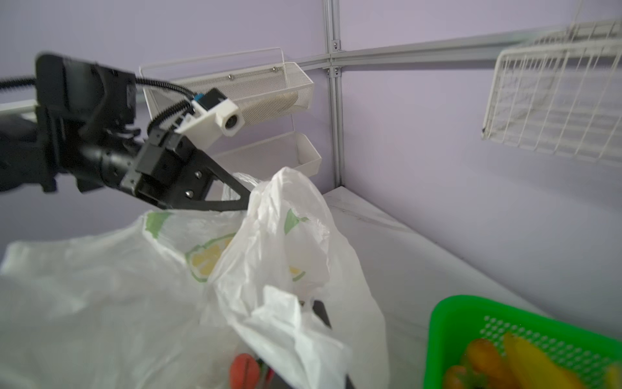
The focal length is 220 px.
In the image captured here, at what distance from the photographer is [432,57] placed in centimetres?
39.6

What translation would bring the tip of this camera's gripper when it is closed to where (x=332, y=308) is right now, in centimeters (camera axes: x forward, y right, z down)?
(0.3, 1.2, -0.1)

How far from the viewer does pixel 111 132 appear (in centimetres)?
22.4

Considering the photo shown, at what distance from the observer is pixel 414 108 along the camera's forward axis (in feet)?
1.59

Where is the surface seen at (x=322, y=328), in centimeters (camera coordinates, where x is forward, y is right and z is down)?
(7.1, 0.5, 4.3)

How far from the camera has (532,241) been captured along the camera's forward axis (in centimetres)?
37.6

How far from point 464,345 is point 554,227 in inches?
9.03

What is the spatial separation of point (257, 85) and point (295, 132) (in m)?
0.16

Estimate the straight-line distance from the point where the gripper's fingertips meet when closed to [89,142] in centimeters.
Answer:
26.7

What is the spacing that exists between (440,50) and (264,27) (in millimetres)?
399

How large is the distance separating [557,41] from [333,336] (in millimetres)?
411

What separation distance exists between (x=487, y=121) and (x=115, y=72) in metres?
0.39

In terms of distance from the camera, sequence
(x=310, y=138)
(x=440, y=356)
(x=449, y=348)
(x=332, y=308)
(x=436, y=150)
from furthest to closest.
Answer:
(x=310, y=138) > (x=436, y=150) > (x=449, y=348) > (x=440, y=356) > (x=332, y=308)

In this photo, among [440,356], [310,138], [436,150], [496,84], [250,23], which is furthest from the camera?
[310,138]

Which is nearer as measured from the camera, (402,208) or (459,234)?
(459,234)

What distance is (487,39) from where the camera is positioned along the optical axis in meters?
0.32

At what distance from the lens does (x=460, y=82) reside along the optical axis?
0.39 meters

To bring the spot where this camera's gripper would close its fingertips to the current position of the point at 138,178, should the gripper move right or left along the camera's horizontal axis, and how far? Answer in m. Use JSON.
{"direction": "left", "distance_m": 0.149}

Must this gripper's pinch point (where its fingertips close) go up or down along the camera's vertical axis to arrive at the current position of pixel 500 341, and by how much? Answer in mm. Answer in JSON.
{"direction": "down", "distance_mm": 145}

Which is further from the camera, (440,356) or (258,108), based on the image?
(258,108)

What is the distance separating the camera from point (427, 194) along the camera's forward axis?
20.73 inches

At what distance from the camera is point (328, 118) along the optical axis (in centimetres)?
72.3

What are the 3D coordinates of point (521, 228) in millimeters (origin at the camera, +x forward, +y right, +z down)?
(384, 378, 67)

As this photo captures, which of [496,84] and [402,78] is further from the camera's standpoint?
[402,78]

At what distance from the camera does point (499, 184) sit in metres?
0.39

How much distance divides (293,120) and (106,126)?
48.1 cm

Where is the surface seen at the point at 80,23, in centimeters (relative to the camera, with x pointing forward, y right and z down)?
(38.7, -40.3, -27.4)
